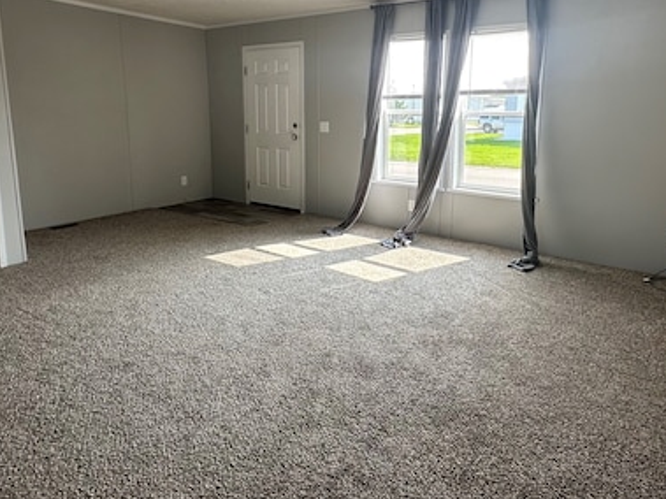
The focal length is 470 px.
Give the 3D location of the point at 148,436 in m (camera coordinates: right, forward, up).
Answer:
(-0.74, 2.05, -0.73)

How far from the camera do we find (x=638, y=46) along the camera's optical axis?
328cm

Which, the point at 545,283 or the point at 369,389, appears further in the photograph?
the point at 545,283

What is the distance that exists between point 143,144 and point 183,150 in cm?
58

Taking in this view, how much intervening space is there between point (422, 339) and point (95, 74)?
15.3 ft

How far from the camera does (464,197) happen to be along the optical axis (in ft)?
14.8

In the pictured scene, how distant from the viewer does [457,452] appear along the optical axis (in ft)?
6.29

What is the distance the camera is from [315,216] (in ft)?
18.6

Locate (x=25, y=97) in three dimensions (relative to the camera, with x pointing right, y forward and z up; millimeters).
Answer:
(-3099, 4692, 1564)

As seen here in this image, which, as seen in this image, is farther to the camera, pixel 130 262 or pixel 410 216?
pixel 410 216

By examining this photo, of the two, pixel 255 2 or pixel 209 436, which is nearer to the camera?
pixel 209 436

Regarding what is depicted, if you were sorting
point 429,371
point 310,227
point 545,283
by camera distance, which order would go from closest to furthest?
point 429,371
point 545,283
point 310,227

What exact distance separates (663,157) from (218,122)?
5.18 metres

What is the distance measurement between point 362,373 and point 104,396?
1204 millimetres

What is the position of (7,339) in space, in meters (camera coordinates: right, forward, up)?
(-1.82, 2.82, -0.48)

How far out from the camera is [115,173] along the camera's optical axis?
564 centimetres

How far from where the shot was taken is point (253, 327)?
2944mm

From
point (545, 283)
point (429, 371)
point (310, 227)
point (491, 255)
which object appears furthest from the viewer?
point (310, 227)

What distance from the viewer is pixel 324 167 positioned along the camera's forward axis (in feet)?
18.0

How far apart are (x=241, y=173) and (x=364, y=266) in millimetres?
3018

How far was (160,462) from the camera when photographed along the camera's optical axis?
1.91m

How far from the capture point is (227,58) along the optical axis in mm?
5946

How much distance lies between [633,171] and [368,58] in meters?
2.76
